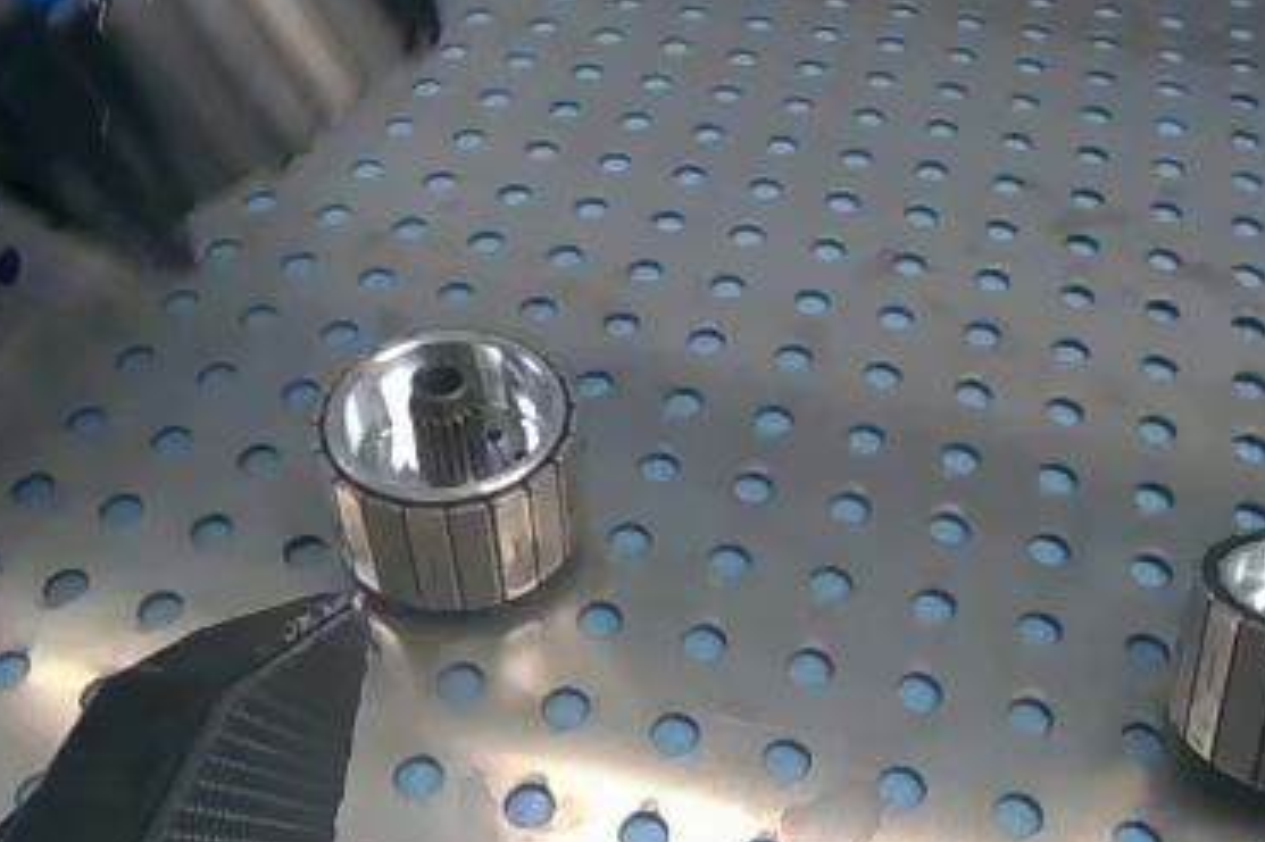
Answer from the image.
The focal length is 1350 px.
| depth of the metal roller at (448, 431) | 188 mm |
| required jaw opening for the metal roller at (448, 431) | 33 mm |
